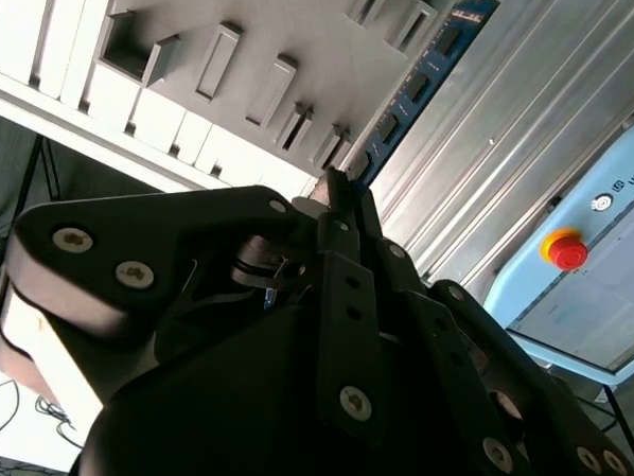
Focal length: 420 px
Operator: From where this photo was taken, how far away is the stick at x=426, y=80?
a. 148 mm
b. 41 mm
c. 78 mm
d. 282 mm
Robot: a
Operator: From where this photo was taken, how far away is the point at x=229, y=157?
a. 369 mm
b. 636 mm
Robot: a
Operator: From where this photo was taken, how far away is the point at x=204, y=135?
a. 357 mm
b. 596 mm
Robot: a
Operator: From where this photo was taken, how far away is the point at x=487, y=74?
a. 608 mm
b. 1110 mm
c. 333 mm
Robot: c
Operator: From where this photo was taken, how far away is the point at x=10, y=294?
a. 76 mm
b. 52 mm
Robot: a
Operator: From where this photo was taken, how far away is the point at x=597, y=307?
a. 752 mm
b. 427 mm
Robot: b
